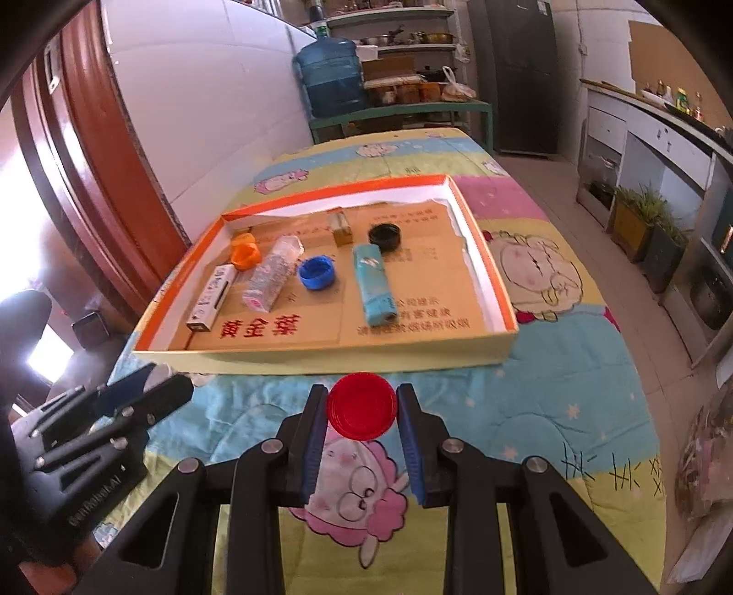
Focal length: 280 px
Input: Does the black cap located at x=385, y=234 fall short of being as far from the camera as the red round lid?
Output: No
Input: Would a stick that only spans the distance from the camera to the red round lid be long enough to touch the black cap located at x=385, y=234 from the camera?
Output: No
